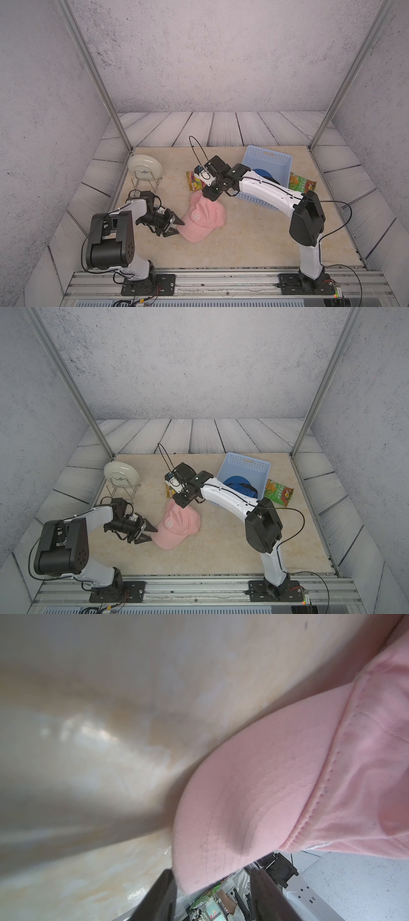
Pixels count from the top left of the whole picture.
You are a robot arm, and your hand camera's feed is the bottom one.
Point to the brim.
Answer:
(223, 821)

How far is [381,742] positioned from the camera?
0.246 ft

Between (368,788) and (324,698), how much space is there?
0.151 ft

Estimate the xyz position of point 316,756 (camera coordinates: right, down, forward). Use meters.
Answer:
(0.053, -0.005, 0.080)

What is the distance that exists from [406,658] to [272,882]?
105 mm

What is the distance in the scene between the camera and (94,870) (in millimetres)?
85

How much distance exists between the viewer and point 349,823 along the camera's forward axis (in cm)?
8.6

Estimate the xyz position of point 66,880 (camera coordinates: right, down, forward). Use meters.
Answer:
(-0.062, 0.048, 0.076)

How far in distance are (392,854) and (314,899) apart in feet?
1.51

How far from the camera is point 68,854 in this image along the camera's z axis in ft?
0.22

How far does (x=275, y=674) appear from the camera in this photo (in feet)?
0.22

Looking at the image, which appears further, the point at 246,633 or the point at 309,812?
the point at 309,812

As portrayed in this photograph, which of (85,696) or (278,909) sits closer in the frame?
(85,696)

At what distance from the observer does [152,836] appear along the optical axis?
0.10 m

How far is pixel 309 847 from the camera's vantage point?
0.09 meters

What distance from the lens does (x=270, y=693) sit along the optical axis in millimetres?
72

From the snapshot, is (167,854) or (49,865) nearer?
(49,865)
